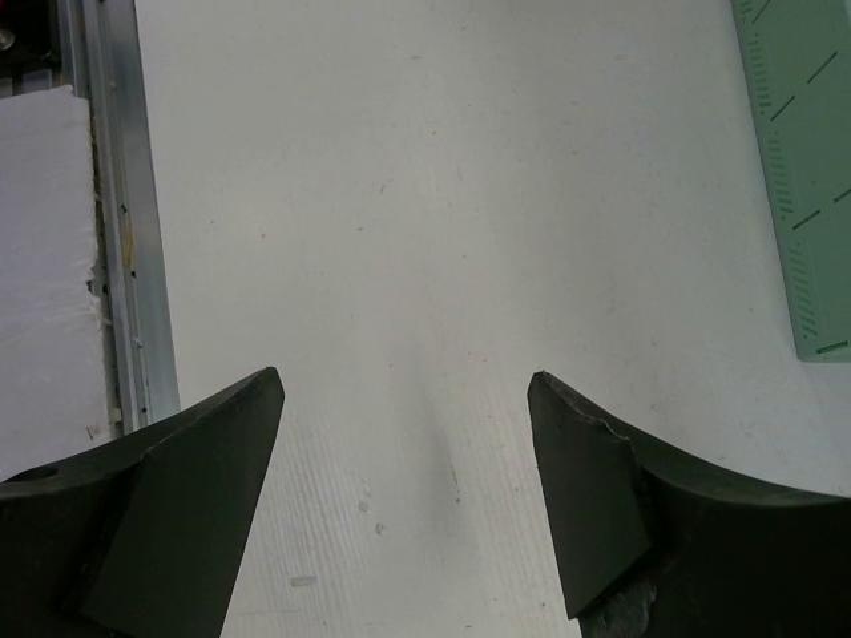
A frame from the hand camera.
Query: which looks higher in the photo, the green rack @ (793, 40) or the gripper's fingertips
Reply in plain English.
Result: The green rack @ (793, 40) is higher in the photo.
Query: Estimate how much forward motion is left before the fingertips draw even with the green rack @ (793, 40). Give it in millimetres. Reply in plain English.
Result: In the gripper's forward direction, the gap from the tips to the green rack @ (793, 40) measures 265 mm.
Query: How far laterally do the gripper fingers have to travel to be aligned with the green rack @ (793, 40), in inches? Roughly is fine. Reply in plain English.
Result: Centering the tool tip on the green rack @ (793, 40) calls for a sideways translation of 9 in to the right.
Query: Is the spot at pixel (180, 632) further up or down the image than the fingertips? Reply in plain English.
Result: The spot at pixel (180, 632) is further down in the image.
